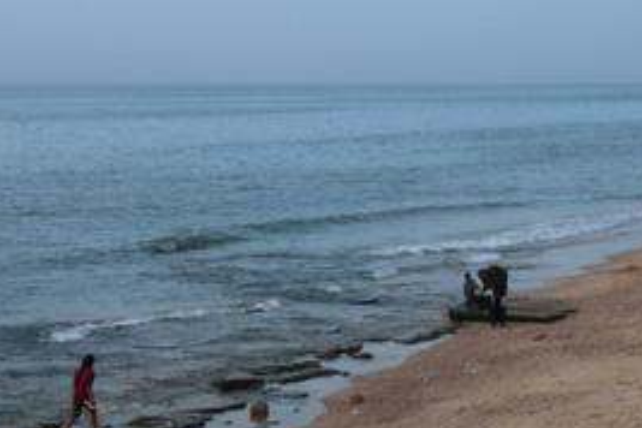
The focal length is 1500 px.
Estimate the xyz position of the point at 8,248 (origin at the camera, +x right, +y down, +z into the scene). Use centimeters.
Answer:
(-953, 107, 4581)

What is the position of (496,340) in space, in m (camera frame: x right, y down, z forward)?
(3.14, 2.26, 26.62)

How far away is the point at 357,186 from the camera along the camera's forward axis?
72144mm

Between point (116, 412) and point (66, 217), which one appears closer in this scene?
point (116, 412)

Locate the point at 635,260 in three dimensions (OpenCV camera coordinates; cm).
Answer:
(815, 121, 3853)

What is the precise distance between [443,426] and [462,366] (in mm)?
5004

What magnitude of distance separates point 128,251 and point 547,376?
25167 millimetres

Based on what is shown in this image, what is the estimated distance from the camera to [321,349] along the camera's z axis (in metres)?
27.3

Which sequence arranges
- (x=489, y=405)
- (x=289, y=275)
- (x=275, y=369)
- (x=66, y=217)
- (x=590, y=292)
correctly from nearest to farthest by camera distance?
1. (x=489, y=405)
2. (x=275, y=369)
3. (x=590, y=292)
4. (x=289, y=275)
5. (x=66, y=217)

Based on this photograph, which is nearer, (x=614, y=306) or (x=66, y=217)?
(x=614, y=306)

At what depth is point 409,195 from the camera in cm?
6638

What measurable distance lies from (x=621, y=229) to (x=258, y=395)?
2828 centimetres

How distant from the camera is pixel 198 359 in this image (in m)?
26.8

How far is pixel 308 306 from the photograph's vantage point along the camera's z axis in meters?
33.2

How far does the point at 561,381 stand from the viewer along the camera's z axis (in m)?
21.3

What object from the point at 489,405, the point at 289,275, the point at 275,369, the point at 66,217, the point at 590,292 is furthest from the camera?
the point at 66,217

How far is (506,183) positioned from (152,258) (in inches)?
1297

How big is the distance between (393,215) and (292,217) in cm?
389

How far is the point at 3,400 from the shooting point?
928 inches

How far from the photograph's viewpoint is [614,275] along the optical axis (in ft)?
117

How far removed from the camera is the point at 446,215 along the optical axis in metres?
56.8

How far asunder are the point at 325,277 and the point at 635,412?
68.2 ft
